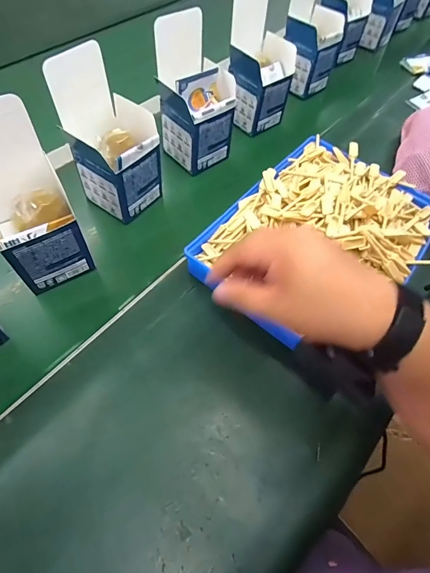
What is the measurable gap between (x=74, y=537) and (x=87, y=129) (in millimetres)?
442

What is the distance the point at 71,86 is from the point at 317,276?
347mm

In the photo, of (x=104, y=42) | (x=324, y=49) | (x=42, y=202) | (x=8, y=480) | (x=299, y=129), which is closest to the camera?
(x=8, y=480)

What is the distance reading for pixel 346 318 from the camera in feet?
0.80

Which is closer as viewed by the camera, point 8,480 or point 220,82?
point 8,480

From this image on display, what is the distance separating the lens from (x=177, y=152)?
53.9cm

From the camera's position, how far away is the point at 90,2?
920 mm

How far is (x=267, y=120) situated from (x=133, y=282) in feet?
1.24

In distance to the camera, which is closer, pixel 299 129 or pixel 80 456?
pixel 80 456

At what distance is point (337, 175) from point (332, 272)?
285 mm

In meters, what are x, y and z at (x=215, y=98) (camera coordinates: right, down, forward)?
(0.001, -0.286, 0.514)

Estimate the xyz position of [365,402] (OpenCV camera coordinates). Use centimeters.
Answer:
(15.5, 12.0, 35.0)

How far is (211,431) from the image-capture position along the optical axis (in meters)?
0.35

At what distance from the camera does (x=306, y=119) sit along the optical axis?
0.72 m

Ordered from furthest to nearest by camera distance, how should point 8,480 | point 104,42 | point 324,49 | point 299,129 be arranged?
point 299,129, point 324,49, point 104,42, point 8,480

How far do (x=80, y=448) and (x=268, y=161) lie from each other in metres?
0.61

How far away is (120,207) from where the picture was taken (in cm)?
46.0

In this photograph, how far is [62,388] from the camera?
0.36 meters

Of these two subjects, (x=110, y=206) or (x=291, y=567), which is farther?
(x=110, y=206)

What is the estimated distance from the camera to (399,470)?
0.51 m

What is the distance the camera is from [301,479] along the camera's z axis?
1.124 feet

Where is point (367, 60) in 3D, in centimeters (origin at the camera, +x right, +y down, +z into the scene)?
(38.6, -57.2, 85.9)

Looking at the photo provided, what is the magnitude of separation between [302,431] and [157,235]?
0.41 m
